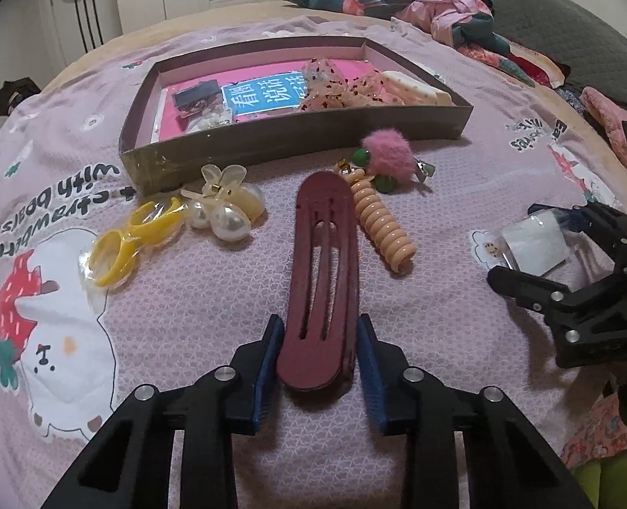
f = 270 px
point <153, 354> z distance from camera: 105 mm
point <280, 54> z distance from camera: 296 mm
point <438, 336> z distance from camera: 119 mm
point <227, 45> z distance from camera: 261 mm
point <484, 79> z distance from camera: 347 mm
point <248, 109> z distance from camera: 224 mm
